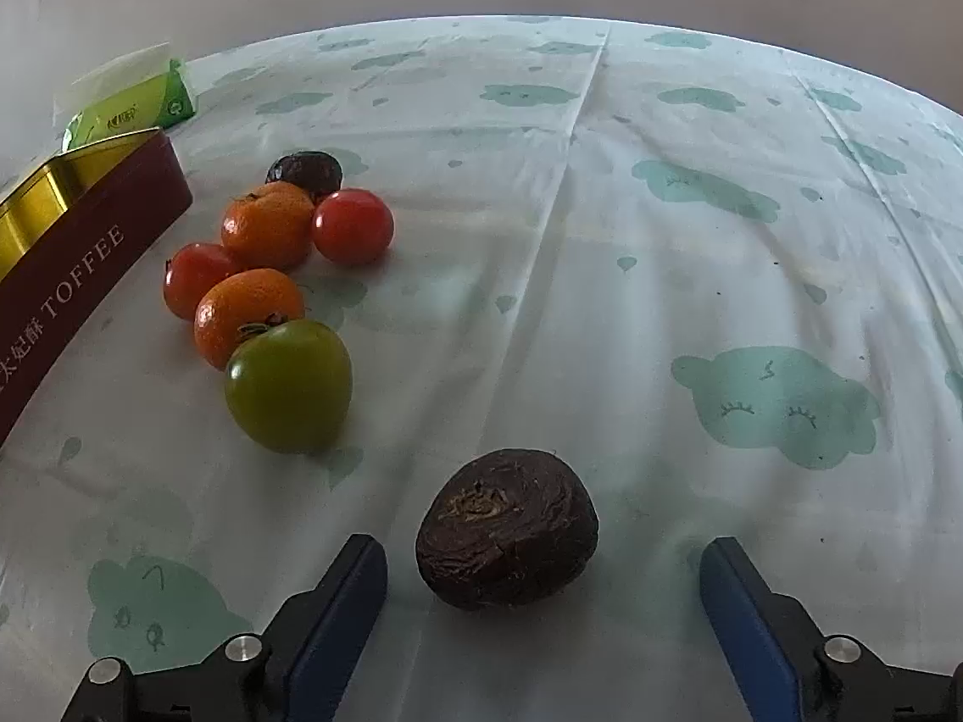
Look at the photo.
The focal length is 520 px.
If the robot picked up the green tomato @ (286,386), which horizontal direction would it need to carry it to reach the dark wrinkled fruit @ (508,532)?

right

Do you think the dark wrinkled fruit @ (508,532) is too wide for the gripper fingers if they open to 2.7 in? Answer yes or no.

No

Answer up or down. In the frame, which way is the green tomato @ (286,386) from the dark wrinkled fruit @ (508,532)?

up

